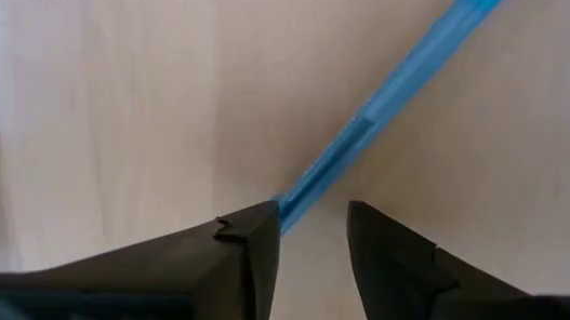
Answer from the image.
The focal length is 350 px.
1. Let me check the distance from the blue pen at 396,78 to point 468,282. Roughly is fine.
54 millimeters
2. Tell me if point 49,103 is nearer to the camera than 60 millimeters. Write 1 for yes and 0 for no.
0
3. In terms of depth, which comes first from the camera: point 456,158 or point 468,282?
Point 468,282
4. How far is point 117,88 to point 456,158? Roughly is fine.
108 millimeters
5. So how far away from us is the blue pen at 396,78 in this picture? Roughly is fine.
94 millimeters
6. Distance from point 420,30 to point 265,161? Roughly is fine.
57 millimeters
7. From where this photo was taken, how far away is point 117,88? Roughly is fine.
114 millimeters
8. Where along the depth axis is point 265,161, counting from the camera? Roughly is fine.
110 millimeters
